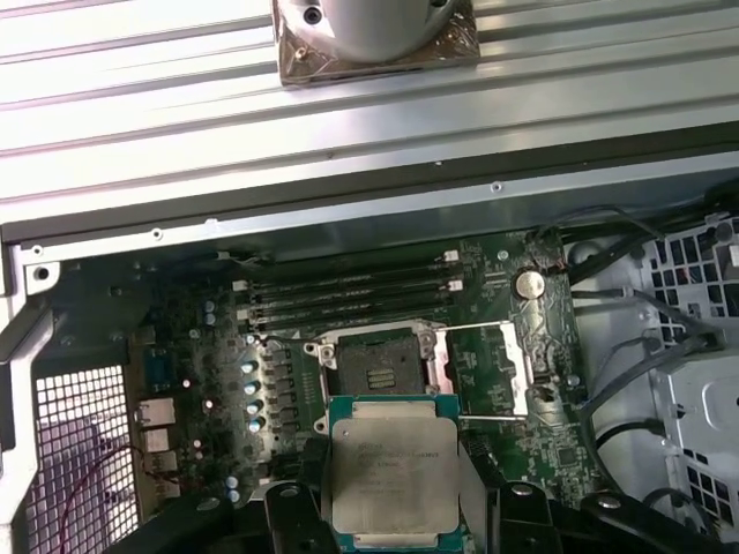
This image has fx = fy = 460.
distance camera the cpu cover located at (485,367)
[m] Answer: 0.324
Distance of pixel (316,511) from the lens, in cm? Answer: 9.9
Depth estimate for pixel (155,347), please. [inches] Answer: 12.8
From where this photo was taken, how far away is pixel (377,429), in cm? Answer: 15.7
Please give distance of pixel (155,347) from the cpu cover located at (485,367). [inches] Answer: 9.3
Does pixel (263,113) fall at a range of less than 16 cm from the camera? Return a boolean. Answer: false
